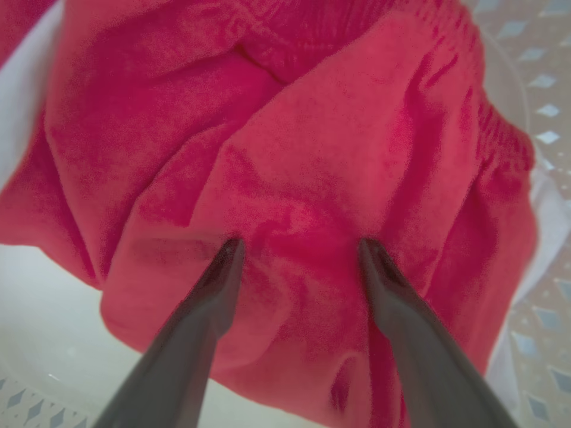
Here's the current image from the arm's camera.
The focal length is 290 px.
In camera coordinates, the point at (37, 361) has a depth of 16.1 cm.
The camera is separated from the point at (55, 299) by 14.9 cm.
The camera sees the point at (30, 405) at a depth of 16.6 cm.
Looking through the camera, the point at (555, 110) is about 13.9 cm away.
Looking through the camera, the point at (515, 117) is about 14.4 cm away.
